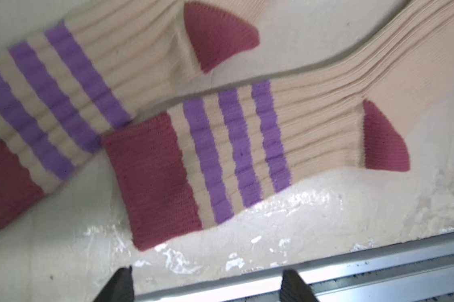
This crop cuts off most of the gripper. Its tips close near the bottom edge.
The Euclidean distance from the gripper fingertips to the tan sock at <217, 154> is 0.087 m.
